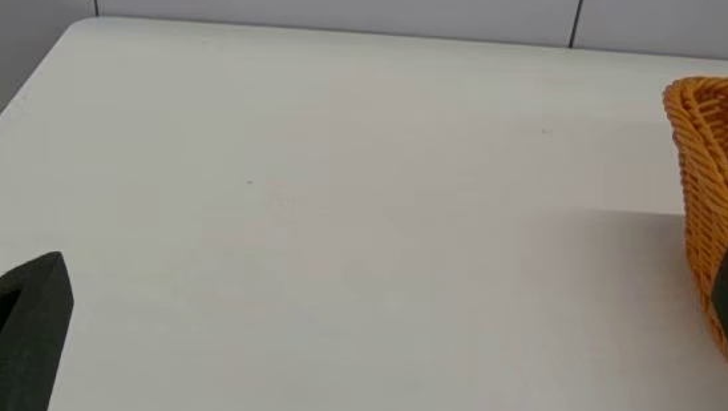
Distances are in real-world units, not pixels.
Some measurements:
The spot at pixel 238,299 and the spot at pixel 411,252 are 103 millimeters apart.
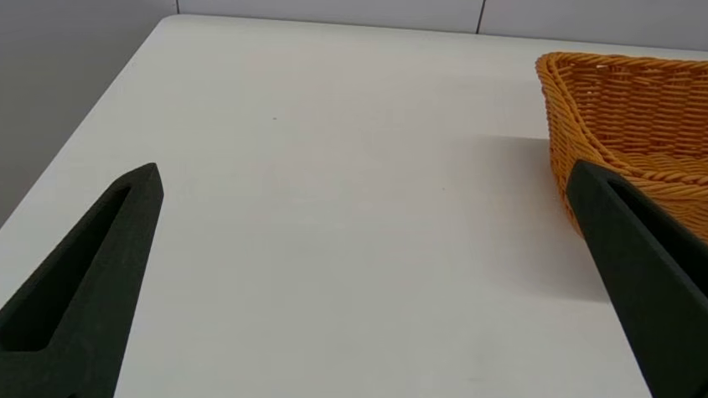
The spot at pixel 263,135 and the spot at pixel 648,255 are 425 millimeters apart.
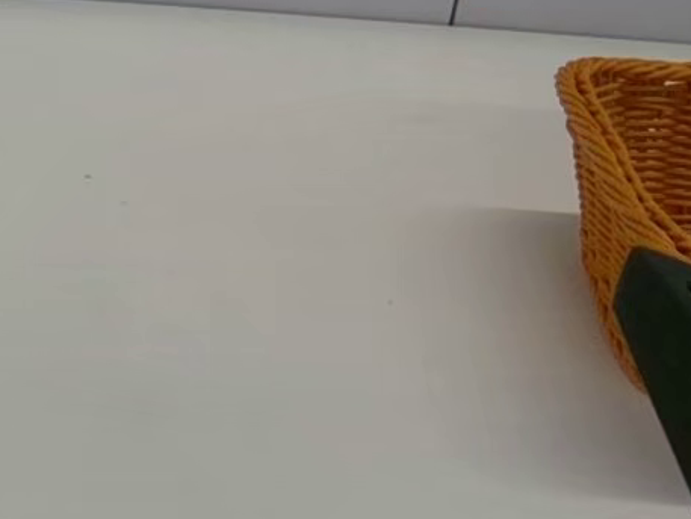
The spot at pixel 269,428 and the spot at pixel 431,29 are 440 millimeters apart.
